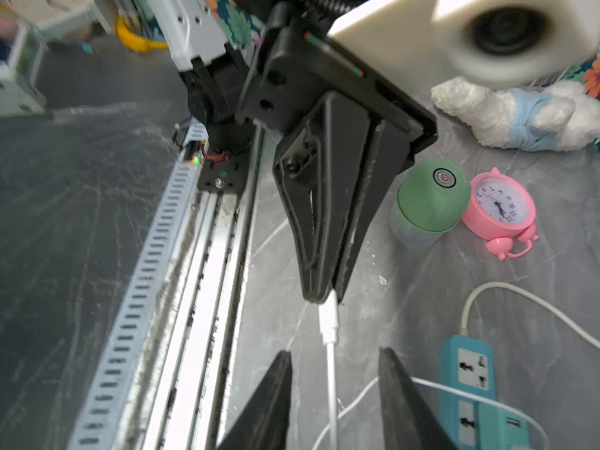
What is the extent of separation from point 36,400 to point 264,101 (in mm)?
392

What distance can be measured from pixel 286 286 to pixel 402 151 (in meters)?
0.272

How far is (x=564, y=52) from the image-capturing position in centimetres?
5.8

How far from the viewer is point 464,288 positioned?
34.4 cm

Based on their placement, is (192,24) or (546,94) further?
(546,94)

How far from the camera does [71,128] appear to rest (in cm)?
51.6

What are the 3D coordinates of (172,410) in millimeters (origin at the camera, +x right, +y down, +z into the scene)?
(-135, 186, 295)

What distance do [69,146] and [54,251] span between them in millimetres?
203

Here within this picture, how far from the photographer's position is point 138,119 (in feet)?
1.732

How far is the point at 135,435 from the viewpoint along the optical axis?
28.6 centimetres

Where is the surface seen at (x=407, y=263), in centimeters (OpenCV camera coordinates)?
(16.5, 5.3, 36.6)

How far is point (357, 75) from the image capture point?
107 millimetres

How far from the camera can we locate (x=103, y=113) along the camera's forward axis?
539 millimetres

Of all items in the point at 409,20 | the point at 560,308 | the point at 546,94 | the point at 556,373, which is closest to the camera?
the point at 409,20

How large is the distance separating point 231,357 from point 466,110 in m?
0.494

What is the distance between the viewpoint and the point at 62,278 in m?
0.373

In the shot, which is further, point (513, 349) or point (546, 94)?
point (546, 94)

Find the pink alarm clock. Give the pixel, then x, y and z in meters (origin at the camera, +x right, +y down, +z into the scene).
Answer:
(498, 210), at (0.321, -0.021, 0.371)

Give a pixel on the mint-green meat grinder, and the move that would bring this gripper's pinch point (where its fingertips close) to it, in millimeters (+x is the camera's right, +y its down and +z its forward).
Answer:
(429, 198), offset (148, -78, 195)
